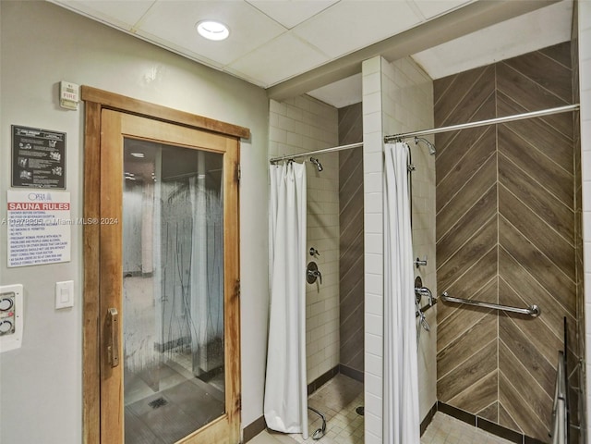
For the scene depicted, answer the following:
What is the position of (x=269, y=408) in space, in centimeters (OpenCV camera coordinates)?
(-20, 141, 229)

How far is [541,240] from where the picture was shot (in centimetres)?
209

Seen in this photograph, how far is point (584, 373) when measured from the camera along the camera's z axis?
1.31 m

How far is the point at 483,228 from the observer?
234cm

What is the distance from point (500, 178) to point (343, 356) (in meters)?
2.22

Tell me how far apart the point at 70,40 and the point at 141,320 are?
150cm

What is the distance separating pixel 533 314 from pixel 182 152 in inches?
104

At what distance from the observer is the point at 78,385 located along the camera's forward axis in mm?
1487

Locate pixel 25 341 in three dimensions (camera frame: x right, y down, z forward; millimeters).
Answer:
(-1200, 531, 1346)

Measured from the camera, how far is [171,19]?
154 centimetres

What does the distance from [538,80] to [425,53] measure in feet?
2.64

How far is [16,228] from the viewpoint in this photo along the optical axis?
1.33m

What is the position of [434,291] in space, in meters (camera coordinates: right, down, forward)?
(1.16, 0.58, 2.53)

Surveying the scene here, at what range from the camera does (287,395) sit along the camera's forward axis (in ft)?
7.39

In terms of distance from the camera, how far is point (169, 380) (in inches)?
73.8

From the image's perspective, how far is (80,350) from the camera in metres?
1.50

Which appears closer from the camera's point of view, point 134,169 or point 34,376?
point 34,376

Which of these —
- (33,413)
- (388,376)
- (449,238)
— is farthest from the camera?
(449,238)

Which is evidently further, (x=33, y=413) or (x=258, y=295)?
(x=258, y=295)

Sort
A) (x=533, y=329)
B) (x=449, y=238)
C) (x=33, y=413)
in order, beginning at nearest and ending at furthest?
(x=33, y=413)
(x=533, y=329)
(x=449, y=238)

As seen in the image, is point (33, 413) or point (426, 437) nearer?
point (33, 413)

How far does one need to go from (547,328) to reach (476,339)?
46cm

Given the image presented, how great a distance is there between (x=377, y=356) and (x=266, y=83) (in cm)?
207
